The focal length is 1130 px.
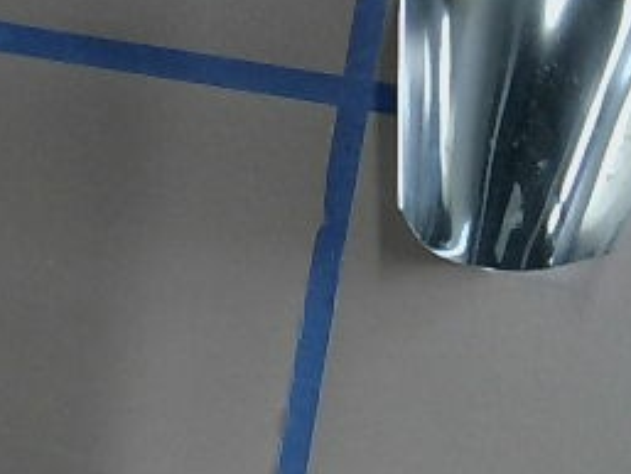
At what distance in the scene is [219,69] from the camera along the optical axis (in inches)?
14.77

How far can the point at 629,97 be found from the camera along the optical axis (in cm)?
35.5

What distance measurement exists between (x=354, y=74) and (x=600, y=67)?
7.6cm

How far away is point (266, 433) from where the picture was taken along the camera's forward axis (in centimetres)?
37.2

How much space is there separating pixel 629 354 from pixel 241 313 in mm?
127

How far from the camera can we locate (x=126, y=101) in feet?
1.222

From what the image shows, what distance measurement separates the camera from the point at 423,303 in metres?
0.378

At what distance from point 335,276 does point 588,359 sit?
0.284 ft

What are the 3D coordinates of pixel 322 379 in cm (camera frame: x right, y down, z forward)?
(0.2, 4.7, 37.4)

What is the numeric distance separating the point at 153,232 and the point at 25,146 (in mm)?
51

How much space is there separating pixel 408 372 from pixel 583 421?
0.059 metres

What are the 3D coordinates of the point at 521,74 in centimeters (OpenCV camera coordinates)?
(6.2, -4.9, 35.5)

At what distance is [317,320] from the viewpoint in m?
0.375

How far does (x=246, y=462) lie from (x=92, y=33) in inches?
5.94

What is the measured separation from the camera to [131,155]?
37.2 cm

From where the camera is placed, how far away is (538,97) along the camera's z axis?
35.5cm

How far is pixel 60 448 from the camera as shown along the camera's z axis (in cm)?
36.7

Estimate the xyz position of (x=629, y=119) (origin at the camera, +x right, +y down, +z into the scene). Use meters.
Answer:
(0.094, -0.035, 0.357)
